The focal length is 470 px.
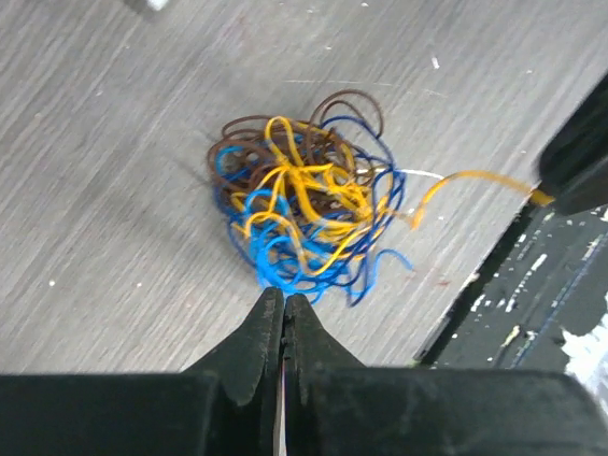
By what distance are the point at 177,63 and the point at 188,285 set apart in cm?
12.3

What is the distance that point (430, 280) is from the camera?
31.7 cm

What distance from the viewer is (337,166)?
26.2 cm

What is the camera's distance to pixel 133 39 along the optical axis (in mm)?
244

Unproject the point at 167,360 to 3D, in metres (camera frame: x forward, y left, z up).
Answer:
(0.270, 0.081, -0.079)

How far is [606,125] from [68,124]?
0.24 metres

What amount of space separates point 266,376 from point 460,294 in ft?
0.89

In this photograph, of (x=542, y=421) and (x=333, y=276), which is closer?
(x=542, y=421)

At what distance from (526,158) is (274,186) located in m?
0.19

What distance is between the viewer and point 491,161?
12.53 inches

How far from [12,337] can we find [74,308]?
0.116 ft

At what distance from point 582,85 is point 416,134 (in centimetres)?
13.5

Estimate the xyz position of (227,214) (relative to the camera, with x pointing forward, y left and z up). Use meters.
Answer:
(0.267, 0.044, 0.008)

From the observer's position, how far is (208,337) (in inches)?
10.84

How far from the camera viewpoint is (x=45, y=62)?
0.23 meters

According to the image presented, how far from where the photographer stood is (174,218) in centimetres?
26.1

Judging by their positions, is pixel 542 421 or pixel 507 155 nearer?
pixel 542 421

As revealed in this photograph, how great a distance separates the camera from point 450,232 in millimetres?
316

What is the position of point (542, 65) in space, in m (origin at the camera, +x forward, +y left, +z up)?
(0.320, -0.161, 0.110)

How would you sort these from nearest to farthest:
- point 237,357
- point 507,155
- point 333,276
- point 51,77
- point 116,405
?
point 116,405 < point 237,357 < point 51,77 < point 333,276 < point 507,155

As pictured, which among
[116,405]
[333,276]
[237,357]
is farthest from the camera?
[333,276]

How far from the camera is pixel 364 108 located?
28.6 centimetres

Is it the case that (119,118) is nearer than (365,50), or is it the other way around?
(119,118)
